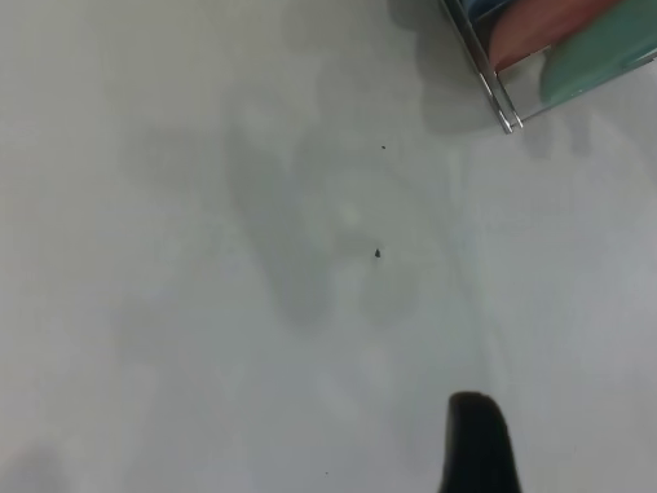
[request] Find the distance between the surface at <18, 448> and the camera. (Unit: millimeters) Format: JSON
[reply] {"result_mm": 308}
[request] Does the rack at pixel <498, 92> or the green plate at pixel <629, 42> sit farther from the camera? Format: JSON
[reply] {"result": "rack"}
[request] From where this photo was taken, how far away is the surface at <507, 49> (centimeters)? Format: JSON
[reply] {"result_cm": 46.2}
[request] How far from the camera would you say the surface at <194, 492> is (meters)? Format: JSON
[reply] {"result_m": 0.344}
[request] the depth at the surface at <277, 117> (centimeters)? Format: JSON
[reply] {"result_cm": 42.0}
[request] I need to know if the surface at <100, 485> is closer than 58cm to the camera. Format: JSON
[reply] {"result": true}
